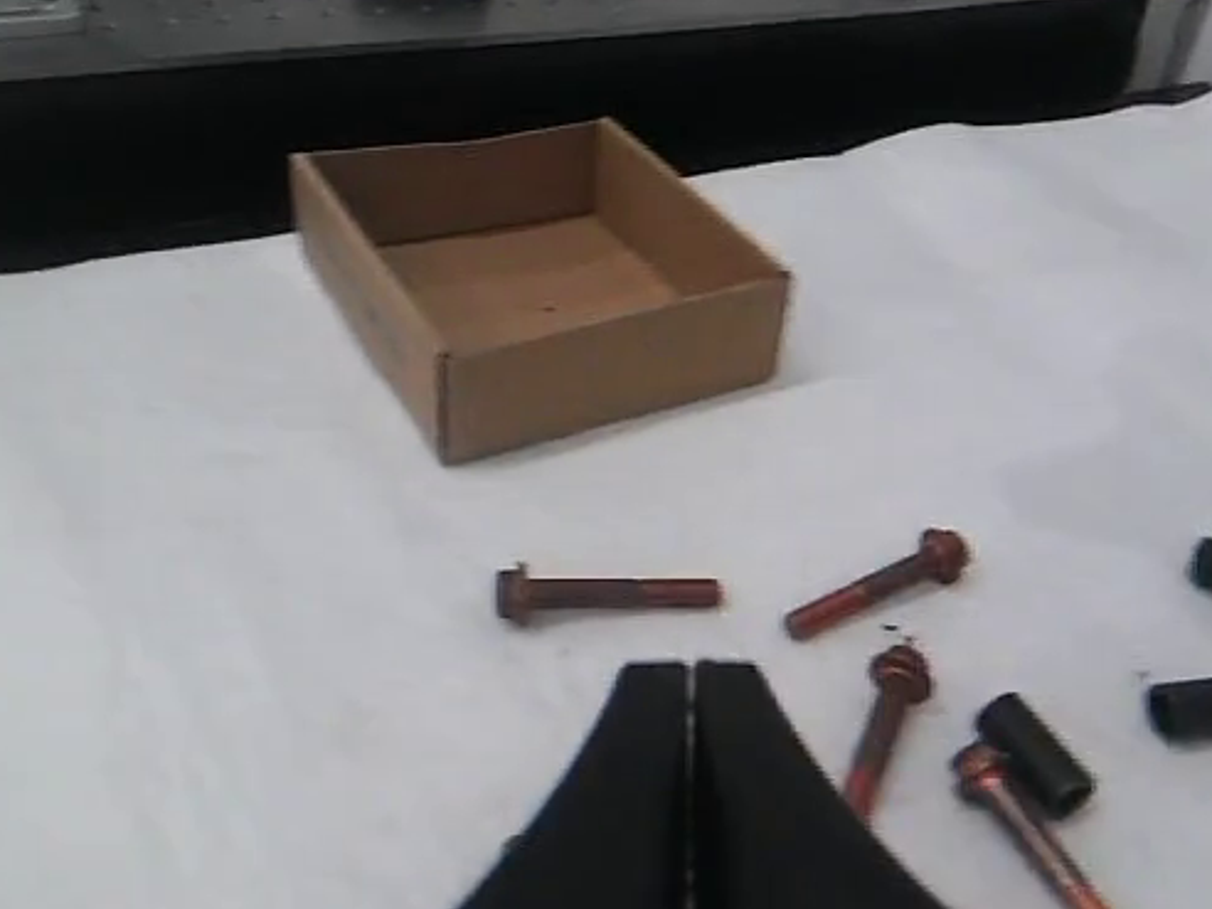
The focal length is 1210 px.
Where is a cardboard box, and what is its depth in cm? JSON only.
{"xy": [538, 284], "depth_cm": 52.9}
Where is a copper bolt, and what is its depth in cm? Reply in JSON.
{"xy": [981, 764], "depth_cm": 34.0}
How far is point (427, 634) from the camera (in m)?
0.369
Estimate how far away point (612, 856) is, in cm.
8.2
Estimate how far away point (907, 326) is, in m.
0.543
